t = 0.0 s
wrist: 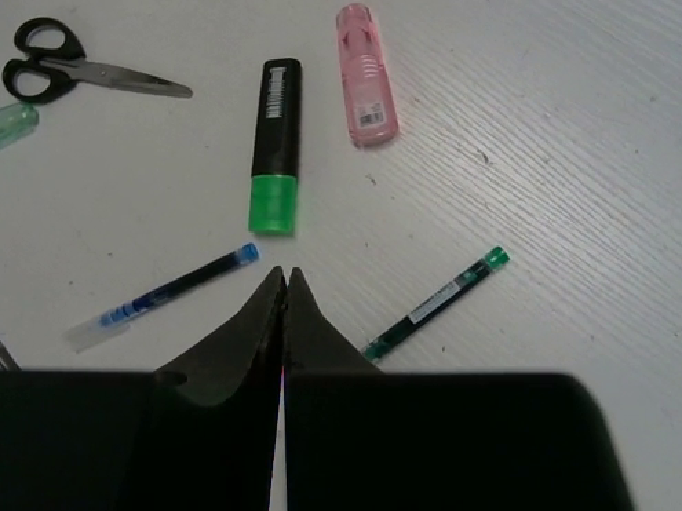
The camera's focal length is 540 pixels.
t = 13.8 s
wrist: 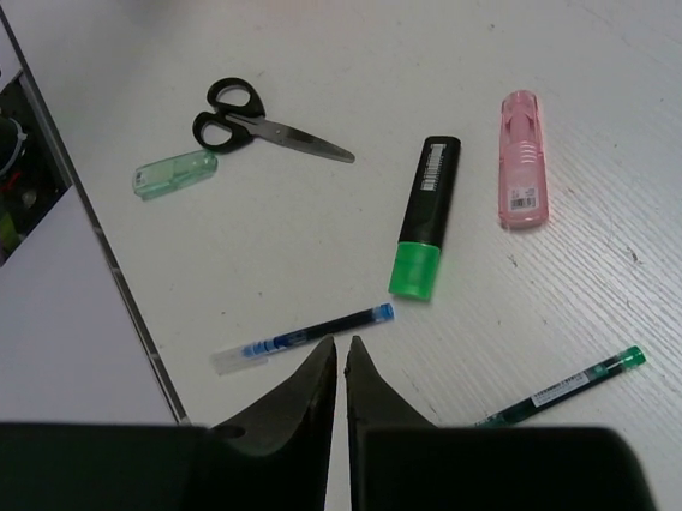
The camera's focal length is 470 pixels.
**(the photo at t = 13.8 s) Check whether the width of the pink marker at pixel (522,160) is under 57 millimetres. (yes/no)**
Yes.

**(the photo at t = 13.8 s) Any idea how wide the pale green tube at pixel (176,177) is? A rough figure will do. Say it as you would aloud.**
Twenty-eight millimetres.

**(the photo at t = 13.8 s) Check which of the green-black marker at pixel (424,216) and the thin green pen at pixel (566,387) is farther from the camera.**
The green-black marker.

